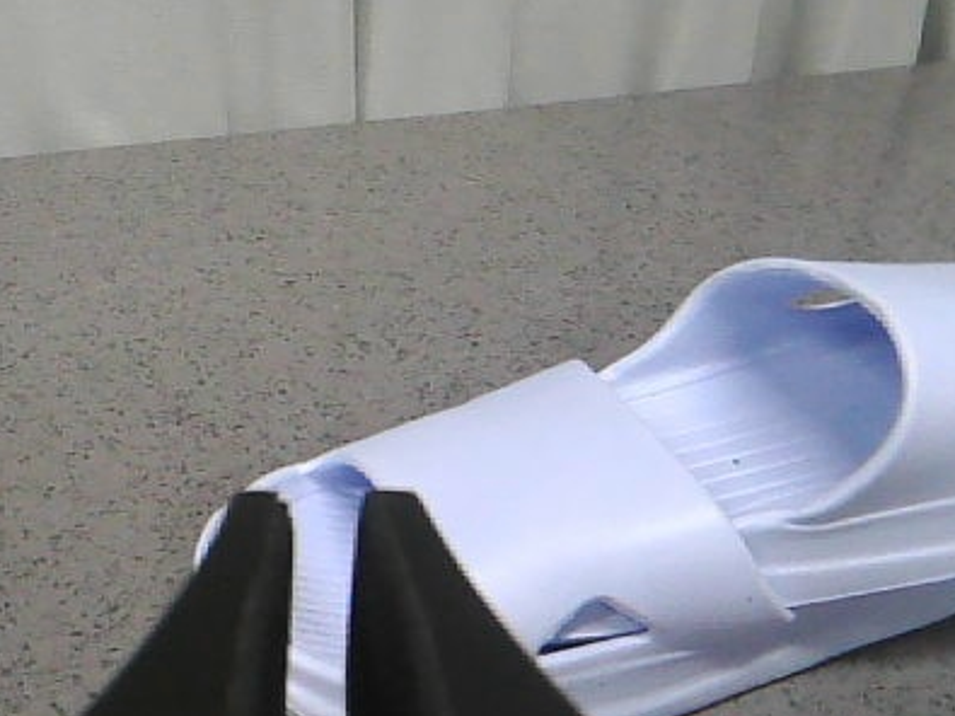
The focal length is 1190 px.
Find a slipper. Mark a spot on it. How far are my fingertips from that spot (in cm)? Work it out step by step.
Where the fingertips would meet: pixel (323, 576), depth ≈ 11.6 cm
Slipper: pixel (796, 480), depth ≈ 32.1 cm
Ahead = object depth - fingertip depth = 32.1 - 11.6 = 20.5 cm
Right of the fingertips ≈ 12.6 cm
Down from the fingertips ≈ 3.2 cm
Total distance = sqrt(ahead^2 + right^2 + down^2) = sqrt(20.5^2 + 12.6^2 + 3.2^2) = 24.3 cm
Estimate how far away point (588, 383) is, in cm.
34.0
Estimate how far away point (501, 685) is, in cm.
8.0
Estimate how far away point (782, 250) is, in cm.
54.1
